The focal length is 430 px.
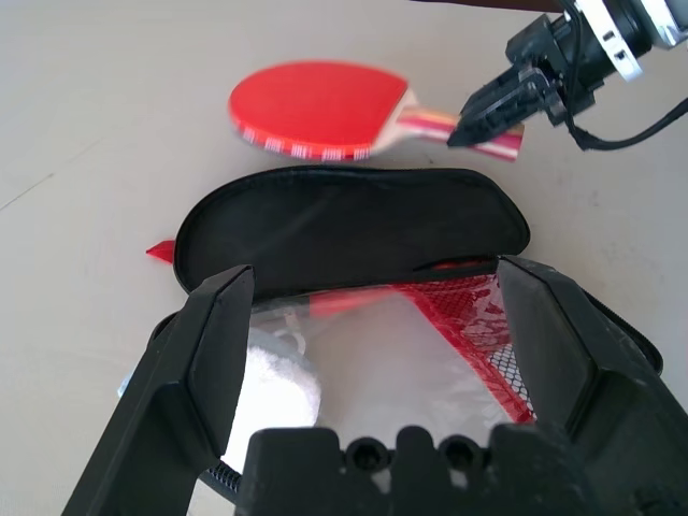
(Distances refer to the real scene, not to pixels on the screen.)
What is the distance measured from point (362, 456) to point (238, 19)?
2.626 feet

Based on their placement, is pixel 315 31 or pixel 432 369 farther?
pixel 315 31

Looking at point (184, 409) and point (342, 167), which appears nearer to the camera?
point (184, 409)

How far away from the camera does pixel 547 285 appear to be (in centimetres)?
9.4

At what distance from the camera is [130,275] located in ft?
1.117

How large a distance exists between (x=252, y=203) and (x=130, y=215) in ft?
0.369

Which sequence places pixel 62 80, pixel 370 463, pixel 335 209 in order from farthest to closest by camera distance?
pixel 62 80, pixel 335 209, pixel 370 463

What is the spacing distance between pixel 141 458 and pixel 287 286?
258 mm

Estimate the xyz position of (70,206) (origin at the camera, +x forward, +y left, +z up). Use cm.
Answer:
(39.9, 26.1, 4.9)

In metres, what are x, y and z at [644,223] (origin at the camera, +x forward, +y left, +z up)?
(0.371, -0.261, 0.031)

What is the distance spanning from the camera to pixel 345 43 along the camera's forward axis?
0.640 metres

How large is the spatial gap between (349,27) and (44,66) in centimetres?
45.5

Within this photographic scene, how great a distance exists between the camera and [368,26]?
2.240 feet

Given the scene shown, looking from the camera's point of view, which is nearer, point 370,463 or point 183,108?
point 370,463

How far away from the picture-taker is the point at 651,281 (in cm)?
32.8

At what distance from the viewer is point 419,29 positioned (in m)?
0.673

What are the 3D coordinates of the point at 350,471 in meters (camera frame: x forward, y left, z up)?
(0.058, -0.001, -0.029)

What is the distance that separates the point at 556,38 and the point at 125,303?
1.186 feet

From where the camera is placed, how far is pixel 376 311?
31.0cm

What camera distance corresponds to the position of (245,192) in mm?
403

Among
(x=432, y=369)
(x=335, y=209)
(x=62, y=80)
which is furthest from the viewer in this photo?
(x=62, y=80)

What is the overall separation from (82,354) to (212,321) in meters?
0.259

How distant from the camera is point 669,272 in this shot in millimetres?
333
